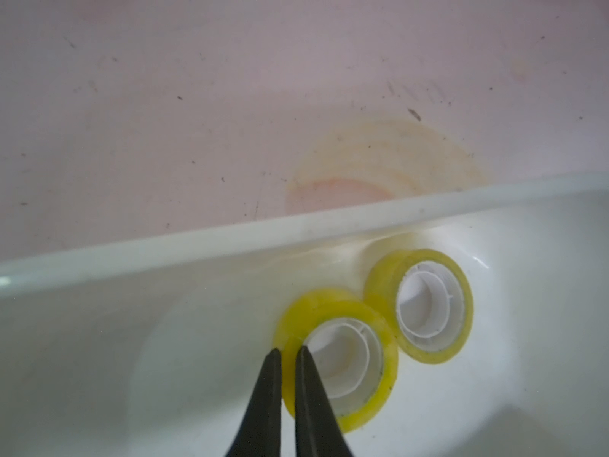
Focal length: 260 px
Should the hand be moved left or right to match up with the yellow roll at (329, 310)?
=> right
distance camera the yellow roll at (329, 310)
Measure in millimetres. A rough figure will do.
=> 102 mm
